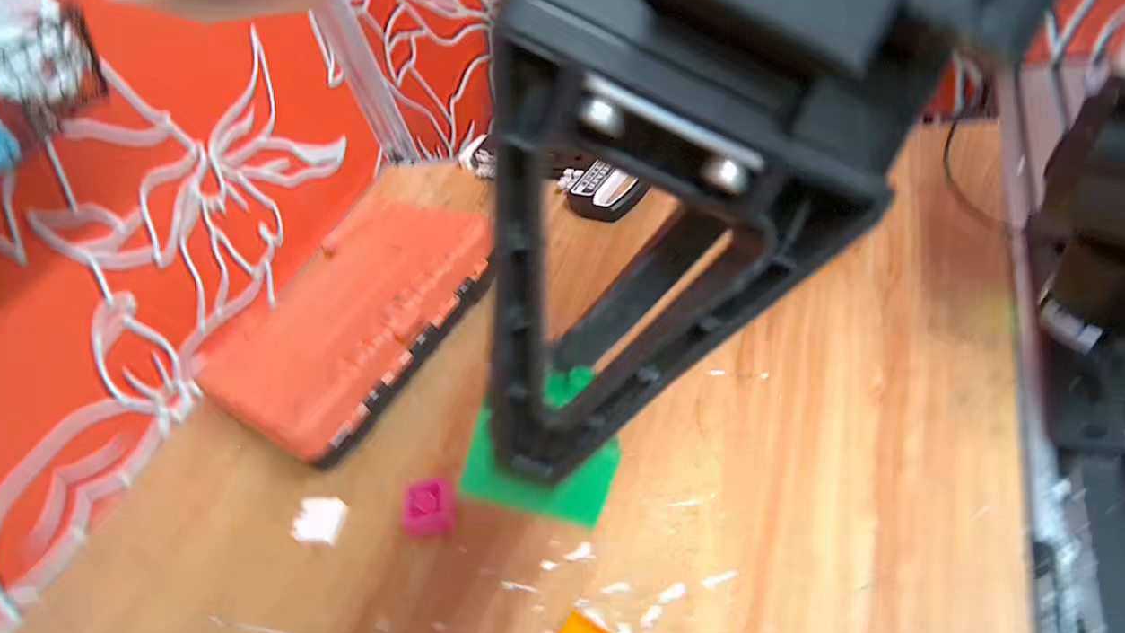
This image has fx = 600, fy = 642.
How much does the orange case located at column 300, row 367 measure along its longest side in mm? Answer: ~262 millimeters
